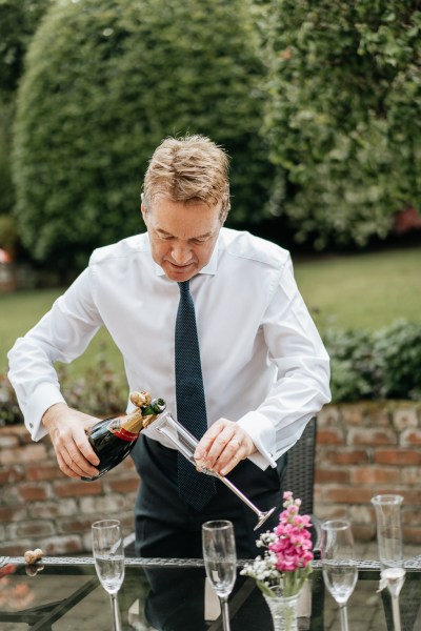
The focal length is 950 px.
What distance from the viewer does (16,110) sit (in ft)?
31.7

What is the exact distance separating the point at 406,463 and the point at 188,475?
2.13 m

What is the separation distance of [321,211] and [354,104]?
640cm

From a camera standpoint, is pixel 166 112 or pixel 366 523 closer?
pixel 366 523

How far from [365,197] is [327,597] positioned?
7.68m

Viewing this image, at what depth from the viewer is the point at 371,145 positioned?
474cm

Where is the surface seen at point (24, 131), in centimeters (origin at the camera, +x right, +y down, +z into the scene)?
(-164, -162, 836)

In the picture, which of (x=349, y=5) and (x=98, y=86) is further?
(x=98, y=86)

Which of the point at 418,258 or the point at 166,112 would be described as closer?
the point at 166,112

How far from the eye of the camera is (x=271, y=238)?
463 inches

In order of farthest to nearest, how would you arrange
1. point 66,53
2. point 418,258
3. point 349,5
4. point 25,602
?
point 418,258
point 66,53
point 349,5
point 25,602

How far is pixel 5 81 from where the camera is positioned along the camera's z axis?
8594 mm

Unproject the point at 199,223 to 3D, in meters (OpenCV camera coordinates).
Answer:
(-0.03, -0.22, 2.31)

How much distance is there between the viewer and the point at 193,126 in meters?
7.70

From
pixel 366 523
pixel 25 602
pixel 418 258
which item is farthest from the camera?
pixel 418 258

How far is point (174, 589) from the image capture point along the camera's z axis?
2.34 m

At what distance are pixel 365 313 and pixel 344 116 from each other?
188 inches

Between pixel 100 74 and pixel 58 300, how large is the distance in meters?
5.18

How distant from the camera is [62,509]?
472 cm

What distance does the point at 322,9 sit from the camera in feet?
12.3

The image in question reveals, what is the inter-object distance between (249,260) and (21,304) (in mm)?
7933

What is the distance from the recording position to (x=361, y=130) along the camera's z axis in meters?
4.54

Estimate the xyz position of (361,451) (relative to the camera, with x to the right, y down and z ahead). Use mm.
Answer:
(729, 657, 4562)
